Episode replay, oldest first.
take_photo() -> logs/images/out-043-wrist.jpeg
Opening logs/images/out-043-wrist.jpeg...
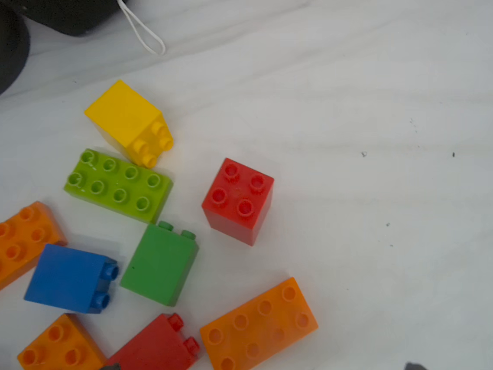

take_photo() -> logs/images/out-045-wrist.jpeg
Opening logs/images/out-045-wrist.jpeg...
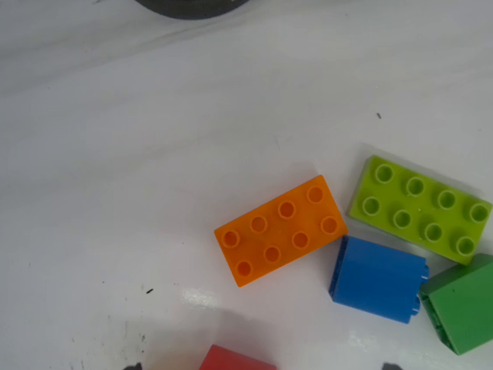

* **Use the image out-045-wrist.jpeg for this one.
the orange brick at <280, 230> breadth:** 3.1 centimetres
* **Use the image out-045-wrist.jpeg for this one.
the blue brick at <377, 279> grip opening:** 4.1 centimetres
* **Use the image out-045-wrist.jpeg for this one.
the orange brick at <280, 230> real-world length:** 6.2 centimetres
